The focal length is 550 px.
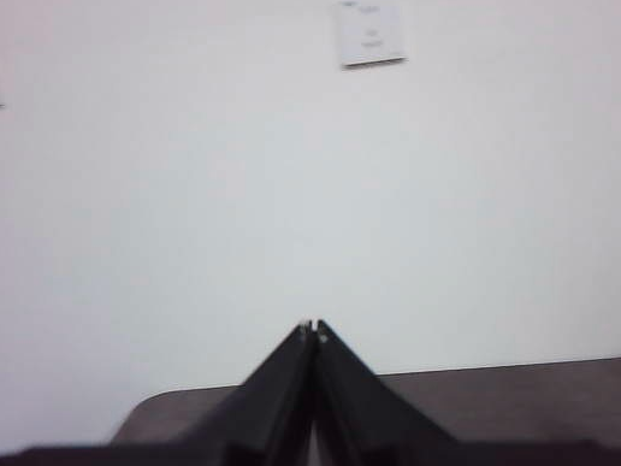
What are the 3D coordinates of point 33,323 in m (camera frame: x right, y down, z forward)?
(-0.422, 0.138, 0.839)

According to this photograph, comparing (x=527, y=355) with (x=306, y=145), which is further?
(x=527, y=355)

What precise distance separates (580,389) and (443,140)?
388mm

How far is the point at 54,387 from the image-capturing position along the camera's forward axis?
86.3 centimetres

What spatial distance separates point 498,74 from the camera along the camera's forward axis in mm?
741

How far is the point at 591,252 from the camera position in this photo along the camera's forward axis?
2.594 feet

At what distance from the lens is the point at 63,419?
0.875 metres

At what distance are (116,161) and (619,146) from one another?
704 millimetres

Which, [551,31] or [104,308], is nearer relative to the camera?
[551,31]

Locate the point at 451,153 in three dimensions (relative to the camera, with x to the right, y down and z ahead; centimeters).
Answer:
(19.8, -11.2, 76.6)

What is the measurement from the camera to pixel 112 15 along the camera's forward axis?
73.6 centimetres

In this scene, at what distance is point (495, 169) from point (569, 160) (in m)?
0.102

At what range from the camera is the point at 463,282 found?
806mm

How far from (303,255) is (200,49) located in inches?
12.64

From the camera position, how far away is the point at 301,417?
0.110 metres

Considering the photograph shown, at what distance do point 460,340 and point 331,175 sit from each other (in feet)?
1.040

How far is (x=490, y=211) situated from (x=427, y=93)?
190 millimetres

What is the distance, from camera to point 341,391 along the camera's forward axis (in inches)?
3.73

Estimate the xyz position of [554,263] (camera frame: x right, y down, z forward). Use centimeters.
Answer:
(35.4, 4.4, 79.6)

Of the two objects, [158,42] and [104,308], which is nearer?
[158,42]

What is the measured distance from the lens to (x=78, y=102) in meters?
0.764
